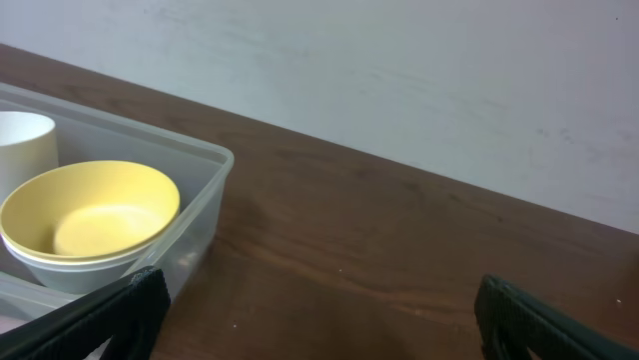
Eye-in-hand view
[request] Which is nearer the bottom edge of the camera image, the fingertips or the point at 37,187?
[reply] The fingertips
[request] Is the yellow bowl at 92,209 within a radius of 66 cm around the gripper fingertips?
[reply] Yes
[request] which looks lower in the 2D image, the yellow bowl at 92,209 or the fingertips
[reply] The fingertips
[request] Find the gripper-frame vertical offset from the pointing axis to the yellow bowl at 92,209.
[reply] Down: 6.9 cm
